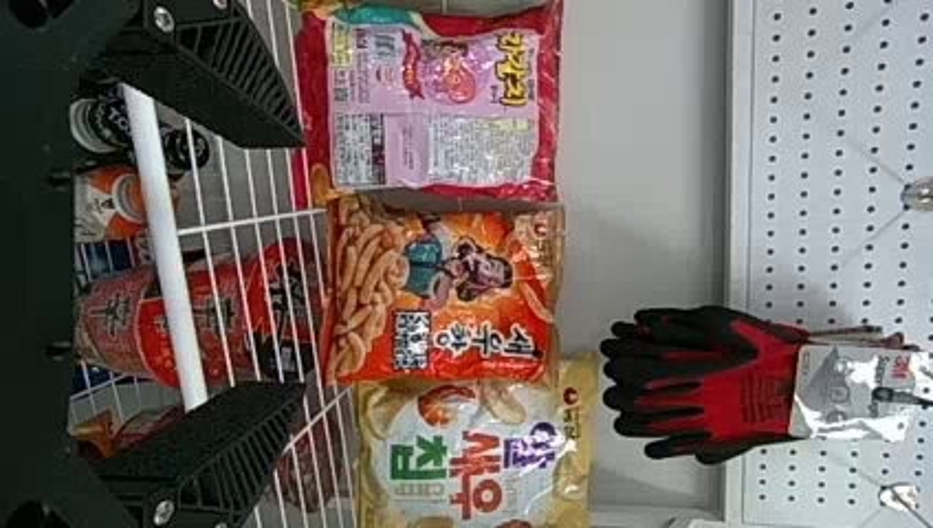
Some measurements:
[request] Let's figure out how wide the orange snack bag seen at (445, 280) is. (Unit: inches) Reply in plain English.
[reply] That'd be about 7.9 inches.
